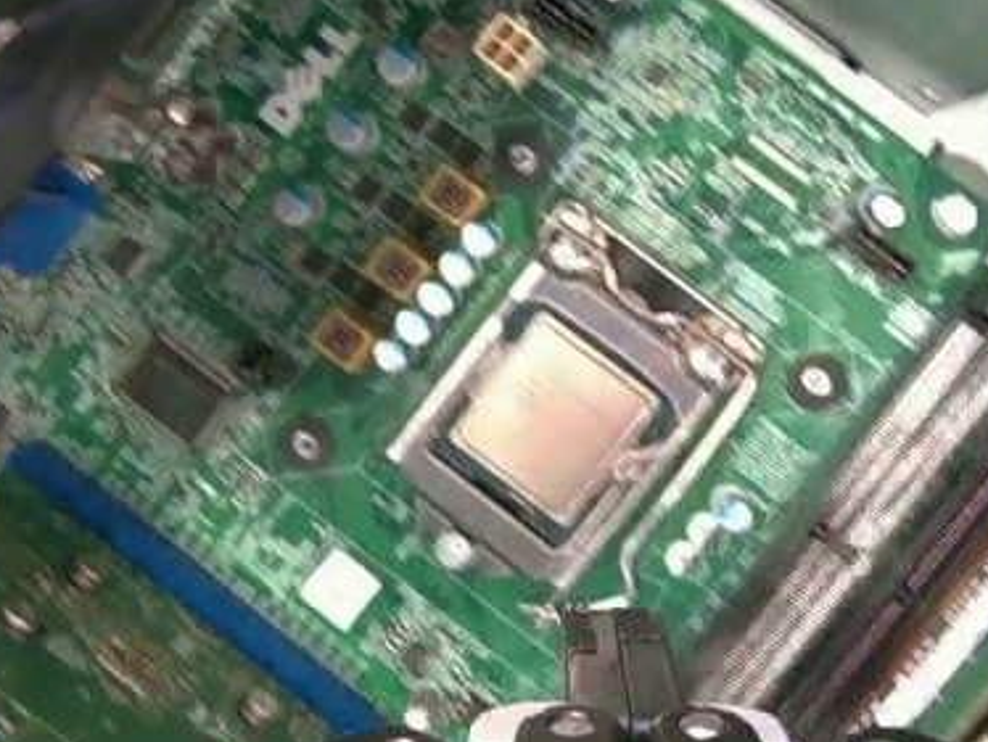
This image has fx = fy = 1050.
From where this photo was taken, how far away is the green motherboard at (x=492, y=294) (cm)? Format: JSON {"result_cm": 21}
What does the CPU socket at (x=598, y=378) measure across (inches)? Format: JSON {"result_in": 2}
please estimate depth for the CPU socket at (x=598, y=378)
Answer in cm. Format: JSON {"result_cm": 21}
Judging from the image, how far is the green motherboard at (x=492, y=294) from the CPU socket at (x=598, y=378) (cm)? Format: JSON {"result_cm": 3}
